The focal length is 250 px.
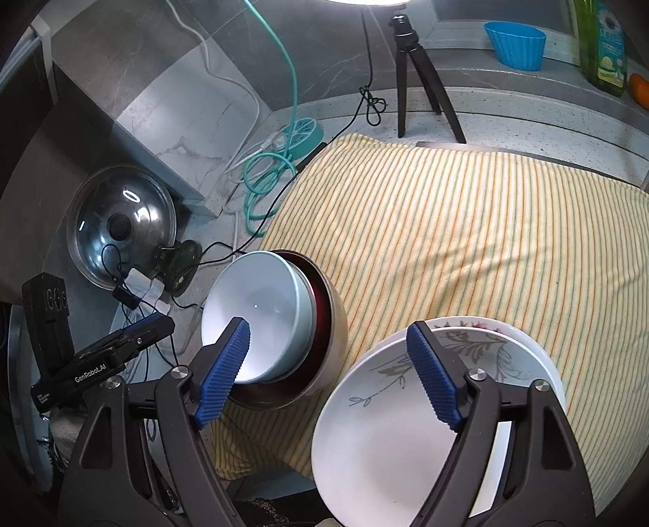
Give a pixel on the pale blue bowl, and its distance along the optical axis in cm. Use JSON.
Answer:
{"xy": [260, 315], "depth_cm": 20.8}

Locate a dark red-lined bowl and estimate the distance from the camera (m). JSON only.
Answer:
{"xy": [325, 325], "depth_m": 0.177}

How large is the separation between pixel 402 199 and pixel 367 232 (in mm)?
57

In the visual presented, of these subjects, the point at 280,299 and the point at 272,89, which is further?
the point at 272,89

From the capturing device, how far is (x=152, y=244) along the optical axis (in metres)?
0.502

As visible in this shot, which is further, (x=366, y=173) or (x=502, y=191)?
(x=366, y=173)

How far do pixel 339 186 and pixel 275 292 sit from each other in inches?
7.37

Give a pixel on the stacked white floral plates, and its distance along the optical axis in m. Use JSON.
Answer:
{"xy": [406, 427], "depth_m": 0.157}

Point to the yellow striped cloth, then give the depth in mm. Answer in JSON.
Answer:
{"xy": [468, 227], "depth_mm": 220}

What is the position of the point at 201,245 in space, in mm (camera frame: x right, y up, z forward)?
(-265, 38, 498)

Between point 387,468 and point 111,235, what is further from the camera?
point 111,235

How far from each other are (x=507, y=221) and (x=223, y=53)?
24.92 inches

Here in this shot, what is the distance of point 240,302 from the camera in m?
0.215

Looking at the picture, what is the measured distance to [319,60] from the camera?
36.5 centimetres

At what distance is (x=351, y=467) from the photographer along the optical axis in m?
0.148

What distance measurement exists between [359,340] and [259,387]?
0.101m

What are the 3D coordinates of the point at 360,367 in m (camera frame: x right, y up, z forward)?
(0.025, -0.072, 0.163)

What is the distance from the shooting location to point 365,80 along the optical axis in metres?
0.376

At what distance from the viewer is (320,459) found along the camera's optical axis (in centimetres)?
14.2

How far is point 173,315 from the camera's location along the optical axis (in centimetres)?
44.1

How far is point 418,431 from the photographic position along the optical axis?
15.2cm
